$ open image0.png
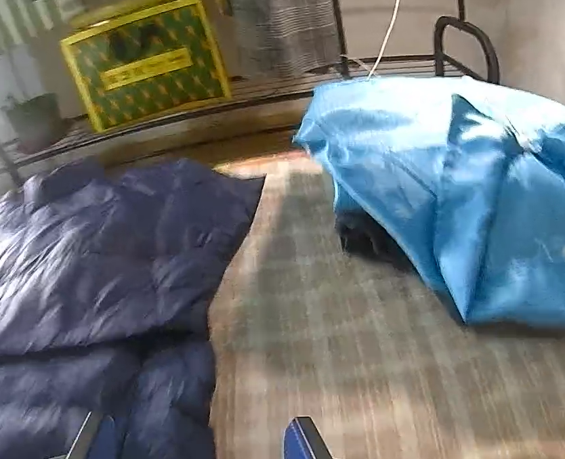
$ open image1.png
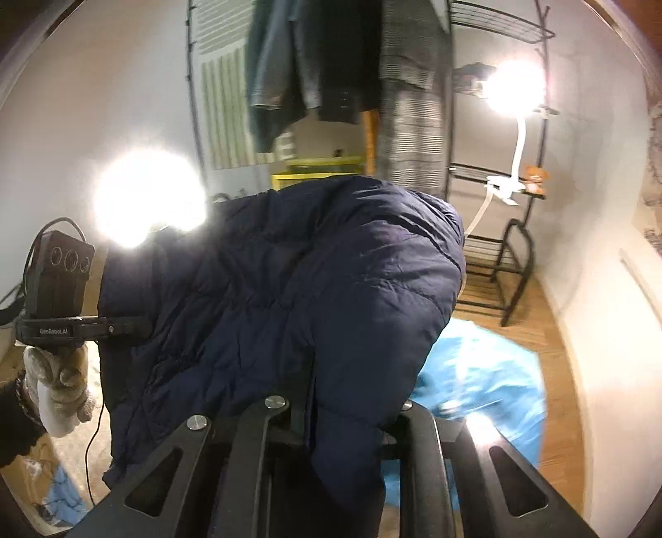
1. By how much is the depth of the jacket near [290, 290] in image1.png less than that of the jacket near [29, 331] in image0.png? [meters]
0.142 m
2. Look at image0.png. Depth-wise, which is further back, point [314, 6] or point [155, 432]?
point [314, 6]
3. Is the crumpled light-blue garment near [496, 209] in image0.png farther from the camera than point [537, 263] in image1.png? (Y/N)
N
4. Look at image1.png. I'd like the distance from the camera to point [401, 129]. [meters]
0.562 m
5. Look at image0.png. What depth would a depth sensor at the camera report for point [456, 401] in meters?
0.244 m
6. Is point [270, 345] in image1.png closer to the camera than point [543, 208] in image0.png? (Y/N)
Y
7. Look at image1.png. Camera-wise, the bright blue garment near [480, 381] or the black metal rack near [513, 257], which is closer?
the bright blue garment
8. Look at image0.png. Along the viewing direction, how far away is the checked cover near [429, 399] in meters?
0.248 m
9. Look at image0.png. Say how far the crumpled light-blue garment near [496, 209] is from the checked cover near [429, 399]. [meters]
0.142 m
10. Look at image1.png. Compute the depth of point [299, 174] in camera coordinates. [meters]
0.862 m
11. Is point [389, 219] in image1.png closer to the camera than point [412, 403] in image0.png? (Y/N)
Y
